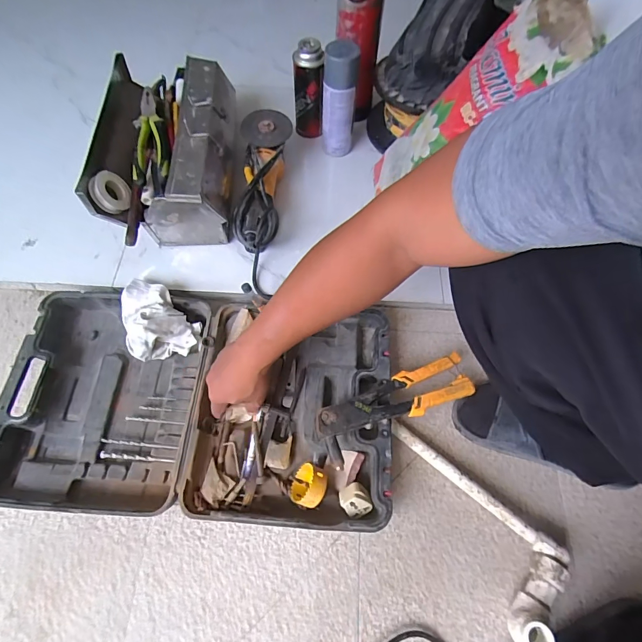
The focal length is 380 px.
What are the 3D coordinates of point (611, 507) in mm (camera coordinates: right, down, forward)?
(430, 276, 568)

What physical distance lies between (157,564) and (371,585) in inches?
11.83

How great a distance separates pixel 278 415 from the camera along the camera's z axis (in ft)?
1.931

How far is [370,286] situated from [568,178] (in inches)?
7.71

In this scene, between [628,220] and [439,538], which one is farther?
[439,538]

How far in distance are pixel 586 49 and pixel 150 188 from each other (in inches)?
26.54

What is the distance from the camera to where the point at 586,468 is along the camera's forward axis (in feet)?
1.647

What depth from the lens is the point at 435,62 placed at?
67.0 centimetres

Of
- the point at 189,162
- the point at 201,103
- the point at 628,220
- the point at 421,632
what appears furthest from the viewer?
the point at 201,103

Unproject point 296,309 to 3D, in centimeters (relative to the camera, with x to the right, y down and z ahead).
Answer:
(-2.6, -1.2, 41.6)

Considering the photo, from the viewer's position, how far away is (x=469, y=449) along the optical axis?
608mm

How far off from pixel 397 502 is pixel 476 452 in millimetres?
150

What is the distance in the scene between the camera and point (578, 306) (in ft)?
0.941

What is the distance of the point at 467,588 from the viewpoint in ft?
1.721

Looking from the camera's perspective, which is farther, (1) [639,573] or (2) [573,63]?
(1) [639,573]

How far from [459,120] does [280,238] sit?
0.374 metres

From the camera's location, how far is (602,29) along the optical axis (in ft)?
1.763

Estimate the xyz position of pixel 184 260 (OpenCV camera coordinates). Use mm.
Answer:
(-281, -124, 792)

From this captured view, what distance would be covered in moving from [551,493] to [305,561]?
1.260 feet

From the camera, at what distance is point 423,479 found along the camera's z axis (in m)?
0.587

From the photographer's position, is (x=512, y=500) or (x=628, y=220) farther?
(x=512, y=500)

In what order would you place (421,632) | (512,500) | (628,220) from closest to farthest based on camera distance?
(628,220) < (421,632) < (512,500)

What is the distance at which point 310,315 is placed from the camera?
1.355 feet
